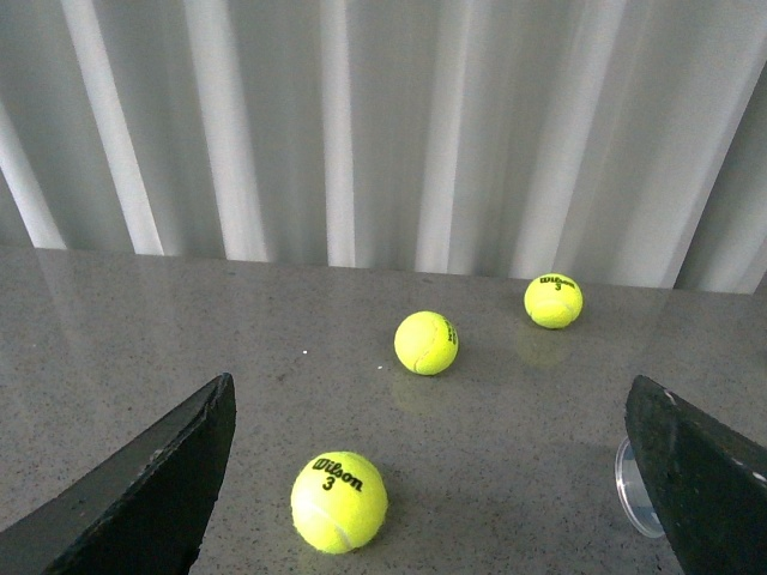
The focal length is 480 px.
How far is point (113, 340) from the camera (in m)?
0.54
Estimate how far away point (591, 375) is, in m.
0.53
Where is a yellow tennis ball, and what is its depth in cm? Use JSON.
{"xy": [339, 502], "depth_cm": 32.3}
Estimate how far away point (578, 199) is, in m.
0.65
